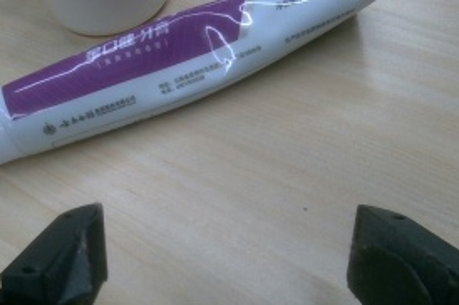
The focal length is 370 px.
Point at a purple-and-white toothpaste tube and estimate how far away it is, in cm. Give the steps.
Location: (158, 64)
Edges: (147, 22), (178, 106)
Size in the image = √((178 − 147)² + (106 − 22)²) = 90 px
Real size ≈ 3.6 cm
Distance from the camera = focal length × real size / size in the image = 370 × 3.6 / 90 = 14.8 cm
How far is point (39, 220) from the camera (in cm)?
14.6
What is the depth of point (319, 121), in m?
0.155
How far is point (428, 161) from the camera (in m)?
0.139
